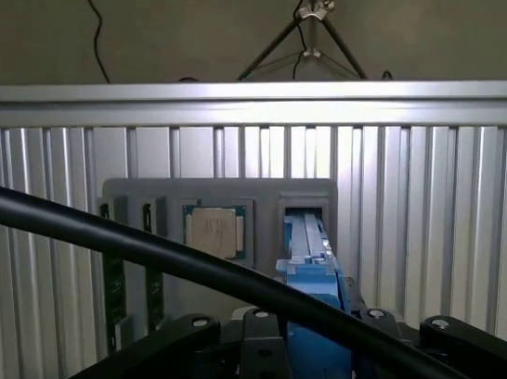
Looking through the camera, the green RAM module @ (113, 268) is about 31.5 centimeters away.
